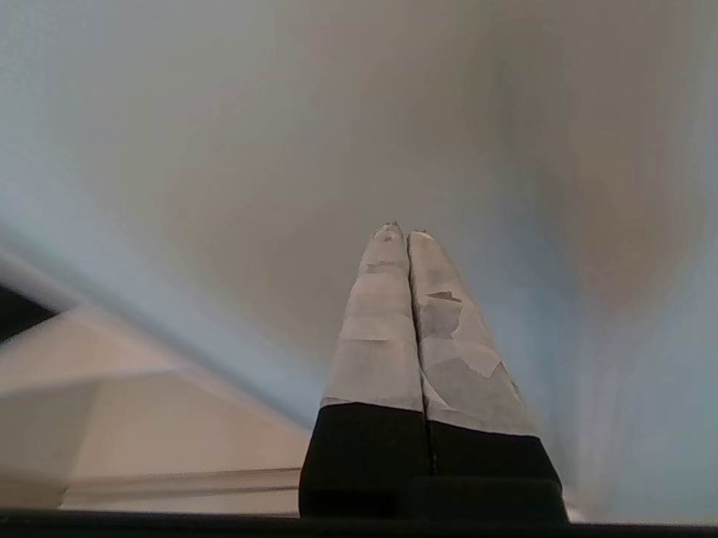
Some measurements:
Query: How far back from the lens is the spot at 70,359?
Result: Roughly 0.472 m.
Query: What's the as-the-crow-flies distance from the spot at 81,383 to the spot at 82,382?
Result: Roughly 0.002 m.
Query: Is the spot at 81,383 in excess of 0.7 m from the lens?
Result: No.
Query: How far is the spot at 13,337 away from the spot at 70,359?
Result: Roughly 0.103 m.
Query: What's the range from the camera to the spot at 82,382?
Result: Roughly 0.449 m.
Query: Depth to the spot at 13,337, please.
Result: Roughly 0.518 m.
